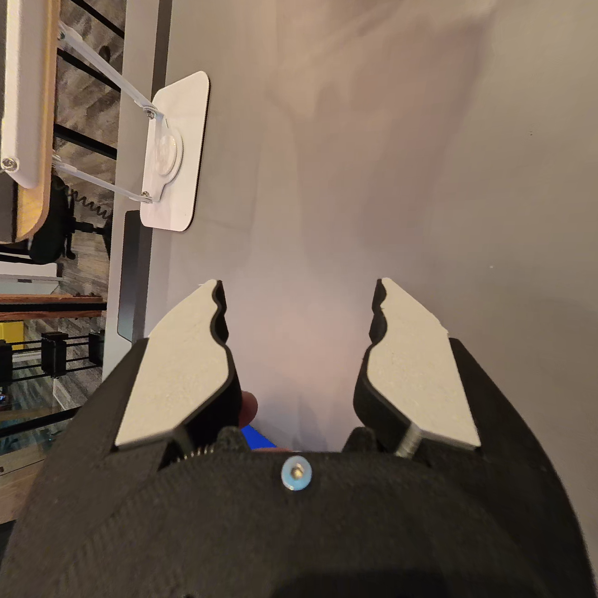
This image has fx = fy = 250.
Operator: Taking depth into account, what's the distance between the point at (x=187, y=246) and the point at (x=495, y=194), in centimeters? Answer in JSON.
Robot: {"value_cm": 37.2}
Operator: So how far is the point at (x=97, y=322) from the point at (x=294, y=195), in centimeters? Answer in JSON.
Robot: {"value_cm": 296.3}
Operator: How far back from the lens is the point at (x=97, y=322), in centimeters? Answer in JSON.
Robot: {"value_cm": 245.5}
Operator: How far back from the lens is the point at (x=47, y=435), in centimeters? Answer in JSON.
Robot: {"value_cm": 317.3}
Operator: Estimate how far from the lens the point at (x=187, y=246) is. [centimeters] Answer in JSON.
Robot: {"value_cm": 38.4}
